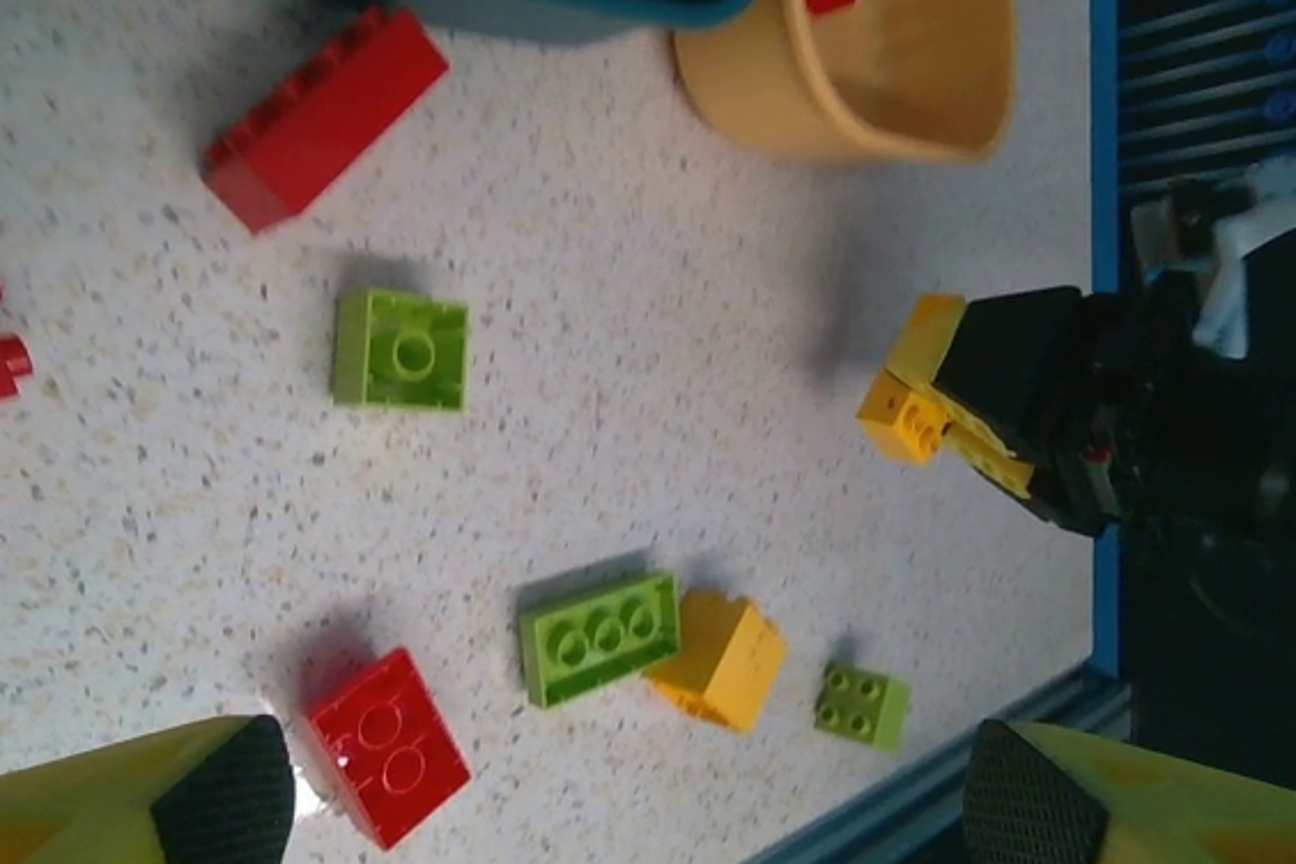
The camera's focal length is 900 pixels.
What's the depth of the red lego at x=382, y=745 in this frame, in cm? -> 24.5 centimetres.
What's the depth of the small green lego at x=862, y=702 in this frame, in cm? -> 39.8 centimetres.
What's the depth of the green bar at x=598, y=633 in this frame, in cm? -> 30.7 centimetres.
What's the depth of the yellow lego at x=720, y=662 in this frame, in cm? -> 32.1 centimetres.
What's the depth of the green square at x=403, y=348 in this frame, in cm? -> 25.1 centimetres.
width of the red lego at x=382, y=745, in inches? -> 1.2 inches.
